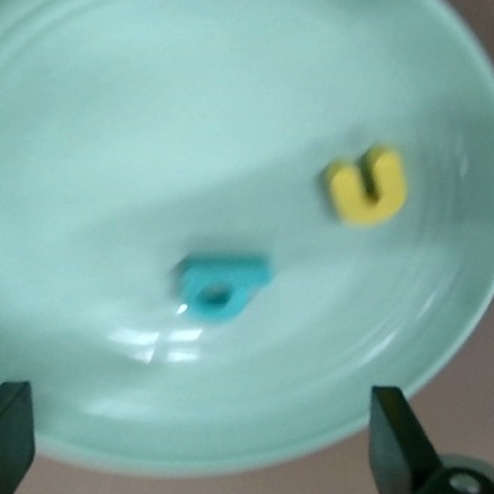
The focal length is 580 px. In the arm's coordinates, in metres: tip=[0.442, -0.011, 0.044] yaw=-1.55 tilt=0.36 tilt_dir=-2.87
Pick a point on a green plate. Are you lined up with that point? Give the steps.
Green plate: at (62, 96)
Where the gripper would land: (200, 298)
Gap right in the image ≈ -0.037 m
Gap up in the image ≈ 0.075 m
Image right, in the arm's axes = (cos(yaw), sin(yaw)) = (cos(-1.55), sin(-1.55)) = (0.021, -1.000)
Image up, in the arm's axes = (-sin(yaw), cos(yaw)) = (1.000, 0.021)
Move = gap right × image right + gap up × image up = -0.037 × (0.021, -1.000) + 0.075 × (1.000, 0.021) = (0.074, 0.039) m
Goal = tip + move = (0.442, -0.011) + (0.074, 0.039) = (0.516, 0.028) m
Length of the move = √(0.074² + 0.039²) = 0.084 m
Lined up (within 0.02 m)? 0.084 ≥ 0.02, so no
